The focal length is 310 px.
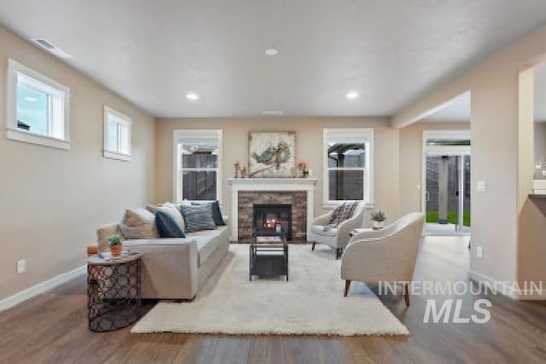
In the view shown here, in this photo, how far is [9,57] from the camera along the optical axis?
3.03 metres

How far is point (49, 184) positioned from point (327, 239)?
3.90 m

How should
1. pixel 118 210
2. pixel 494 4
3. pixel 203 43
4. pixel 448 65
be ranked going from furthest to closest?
pixel 118 210, pixel 448 65, pixel 203 43, pixel 494 4

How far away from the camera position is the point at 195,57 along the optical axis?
140 inches

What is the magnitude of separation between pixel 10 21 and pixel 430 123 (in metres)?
7.27

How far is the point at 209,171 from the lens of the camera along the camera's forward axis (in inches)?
272

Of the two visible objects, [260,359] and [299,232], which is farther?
[299,232]

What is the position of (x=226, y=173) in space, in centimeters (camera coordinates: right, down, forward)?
(-102, -20, 677)

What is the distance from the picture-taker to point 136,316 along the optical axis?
273 cm

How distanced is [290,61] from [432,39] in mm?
1504

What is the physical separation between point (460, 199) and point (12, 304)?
8.33 metres

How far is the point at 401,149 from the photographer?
7.02 m

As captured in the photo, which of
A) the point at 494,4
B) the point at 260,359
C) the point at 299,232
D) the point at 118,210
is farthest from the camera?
the point at 299,232

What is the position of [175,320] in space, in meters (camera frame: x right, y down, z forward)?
(-0.83, 1.18, 2.62)

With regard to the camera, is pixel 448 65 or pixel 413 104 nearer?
pixel 448 65

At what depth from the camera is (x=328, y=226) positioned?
17.5 feet

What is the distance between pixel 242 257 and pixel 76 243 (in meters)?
2.31

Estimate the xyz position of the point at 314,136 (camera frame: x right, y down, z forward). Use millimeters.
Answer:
(901, -994, 6742)

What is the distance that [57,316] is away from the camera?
109 inches

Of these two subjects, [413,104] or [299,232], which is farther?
[299,232]

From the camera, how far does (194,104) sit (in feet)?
18.6

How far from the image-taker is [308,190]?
6.60m

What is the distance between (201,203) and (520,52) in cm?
453
